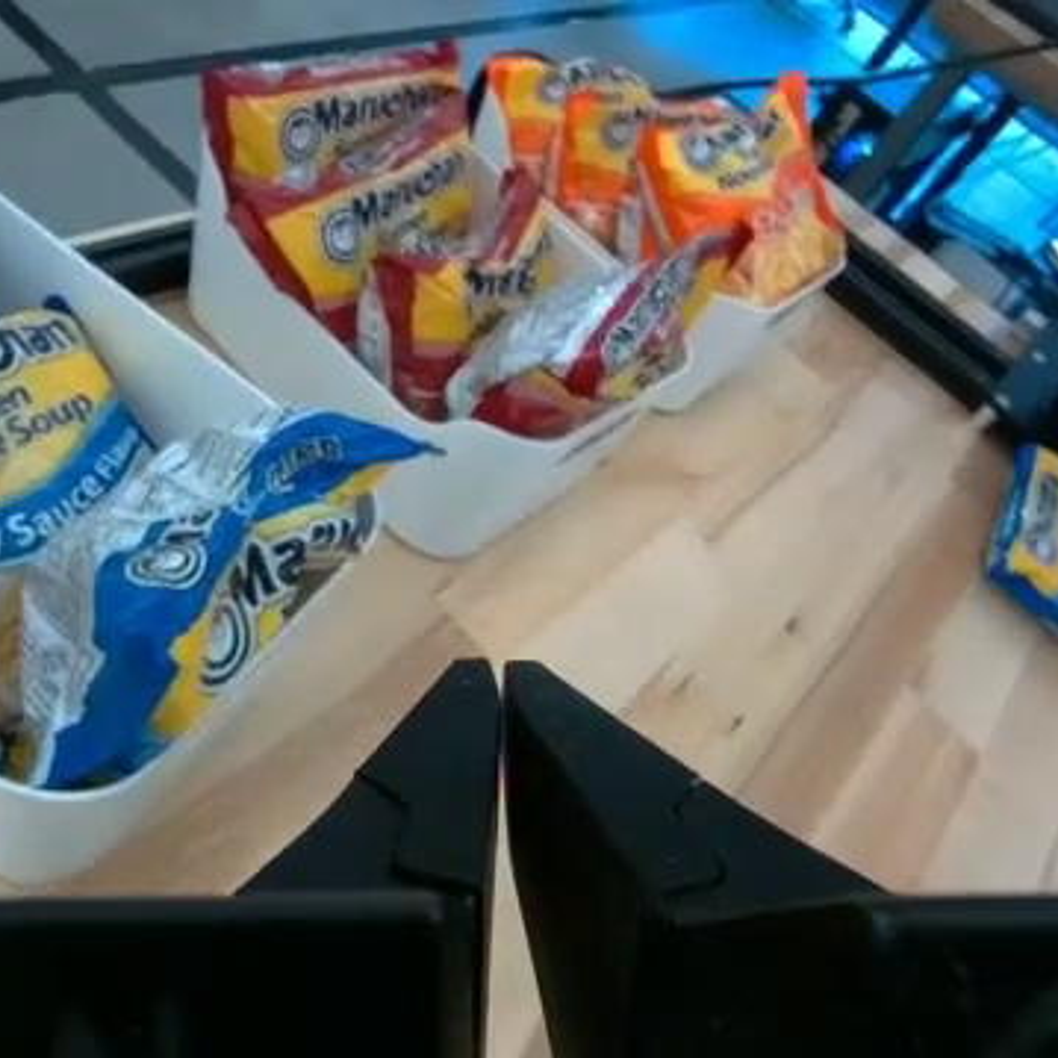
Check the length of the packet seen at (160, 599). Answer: approx. 11.3 centimeters
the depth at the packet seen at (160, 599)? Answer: approx. 17.9 centimeters
